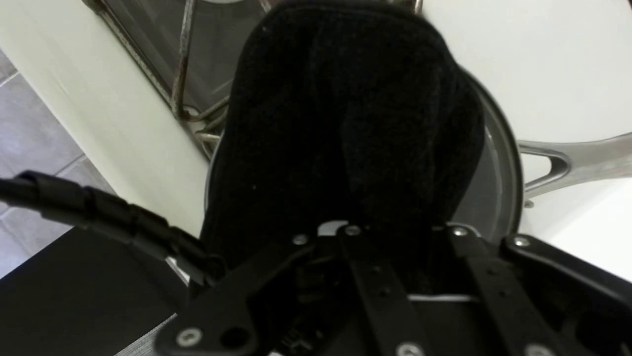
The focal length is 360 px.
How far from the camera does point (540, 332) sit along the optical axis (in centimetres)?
7.5

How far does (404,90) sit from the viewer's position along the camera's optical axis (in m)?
0.13

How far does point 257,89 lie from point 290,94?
0.01m

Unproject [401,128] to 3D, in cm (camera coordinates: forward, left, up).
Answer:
(13.7, -3.1, 1.9)

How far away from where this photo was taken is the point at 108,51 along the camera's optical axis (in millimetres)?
283

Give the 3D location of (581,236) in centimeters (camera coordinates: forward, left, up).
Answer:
(36.9, -26.7, -5.8)

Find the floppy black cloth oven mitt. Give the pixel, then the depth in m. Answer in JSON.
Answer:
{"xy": [345, 113], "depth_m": 0.142}

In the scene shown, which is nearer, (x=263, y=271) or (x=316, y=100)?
(x=263, y=271)

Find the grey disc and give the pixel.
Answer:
[484,198]

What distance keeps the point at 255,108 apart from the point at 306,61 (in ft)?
0.09

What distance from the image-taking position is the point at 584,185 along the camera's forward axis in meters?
0.36

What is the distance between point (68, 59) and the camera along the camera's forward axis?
277 millimetres

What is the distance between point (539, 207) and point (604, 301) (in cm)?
29.8

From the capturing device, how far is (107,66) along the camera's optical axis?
0.930ft

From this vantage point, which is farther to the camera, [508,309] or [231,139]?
[231,139]

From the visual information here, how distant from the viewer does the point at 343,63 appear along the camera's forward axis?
13.6 cm

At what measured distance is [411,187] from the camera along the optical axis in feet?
0.47

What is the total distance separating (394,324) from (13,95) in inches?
53.30

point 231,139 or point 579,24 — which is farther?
point 579,24
